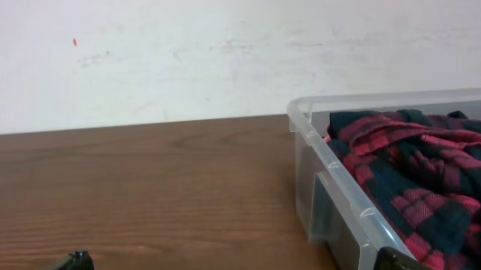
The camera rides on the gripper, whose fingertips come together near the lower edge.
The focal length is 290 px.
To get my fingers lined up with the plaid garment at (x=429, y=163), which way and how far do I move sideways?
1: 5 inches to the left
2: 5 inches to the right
2
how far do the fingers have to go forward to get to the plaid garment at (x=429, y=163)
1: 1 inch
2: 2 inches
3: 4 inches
3
